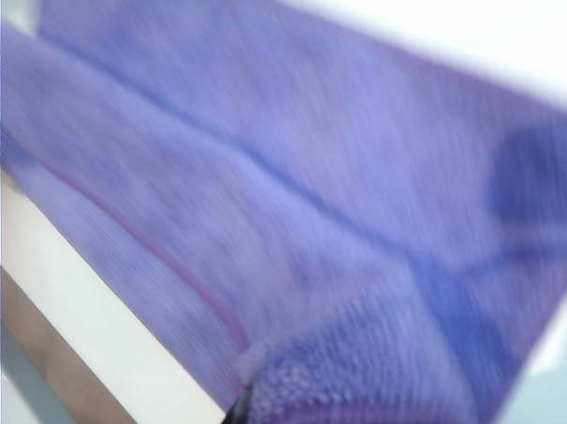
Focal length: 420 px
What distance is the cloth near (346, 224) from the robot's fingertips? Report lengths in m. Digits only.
0.067
